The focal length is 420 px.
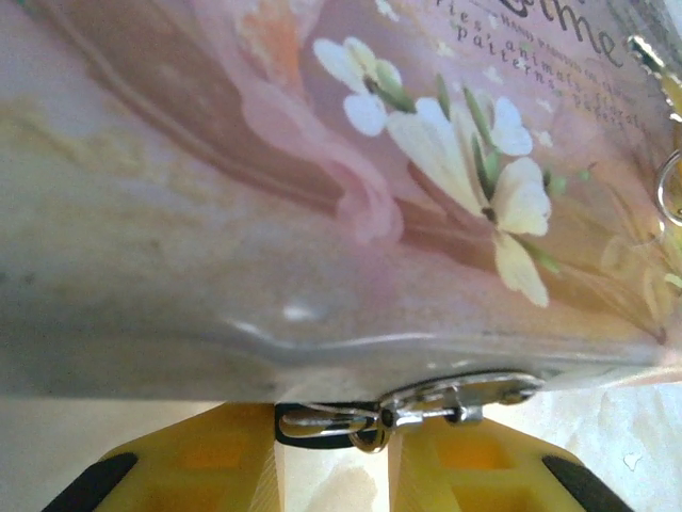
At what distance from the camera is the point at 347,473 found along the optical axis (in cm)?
11.8

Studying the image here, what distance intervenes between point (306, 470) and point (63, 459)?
0.06 metres

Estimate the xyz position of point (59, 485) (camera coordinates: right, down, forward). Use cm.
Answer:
(-5.7, 4.7, 8.5)

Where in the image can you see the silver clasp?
(469,393)

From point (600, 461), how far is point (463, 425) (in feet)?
0.51

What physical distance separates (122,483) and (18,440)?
0.151 ft

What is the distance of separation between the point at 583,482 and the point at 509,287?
3.3 cm

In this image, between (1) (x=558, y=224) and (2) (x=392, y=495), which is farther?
(2) (x=392, y=495)

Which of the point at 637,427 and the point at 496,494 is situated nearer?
the point at 496,494

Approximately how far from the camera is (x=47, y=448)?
8.6 centimetres

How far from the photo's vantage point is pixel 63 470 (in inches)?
3.40

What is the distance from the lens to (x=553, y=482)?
0.06m

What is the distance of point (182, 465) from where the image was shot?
6.5 centimetres

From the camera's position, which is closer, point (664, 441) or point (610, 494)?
point (610, 494)

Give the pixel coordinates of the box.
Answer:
(321, 160)

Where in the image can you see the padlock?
(324, 424)

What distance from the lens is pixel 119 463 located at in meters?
0.06

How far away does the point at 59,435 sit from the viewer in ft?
0.29

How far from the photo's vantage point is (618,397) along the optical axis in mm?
204

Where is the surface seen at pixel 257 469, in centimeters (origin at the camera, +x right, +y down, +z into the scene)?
(-1.1, 3.0, 6.0)
